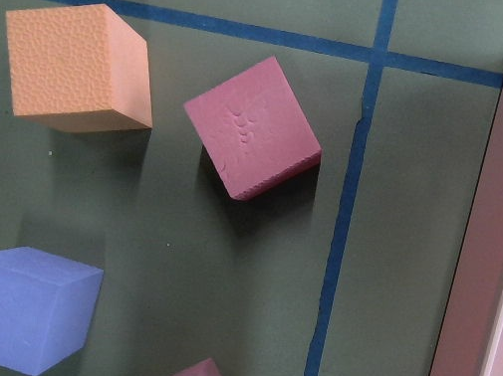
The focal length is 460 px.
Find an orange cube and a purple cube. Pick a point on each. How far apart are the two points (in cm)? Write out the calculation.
Orange cube: pixel (80, 80), depth ≈ 26.3 cm
Purple cube: pixel (40, 293), depth ≈ 27.4 cm
Offset in the image plane ≈ 12.7 cm
Depth offset = 27.4 − 26.3 = 1.1 cm
Distance = √(offset in the image plane² + depth offset²) = √(12.7² + 1.1²) = 12.7 cm
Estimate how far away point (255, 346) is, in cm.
33.1
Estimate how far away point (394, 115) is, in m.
0.318
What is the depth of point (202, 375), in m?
0.304
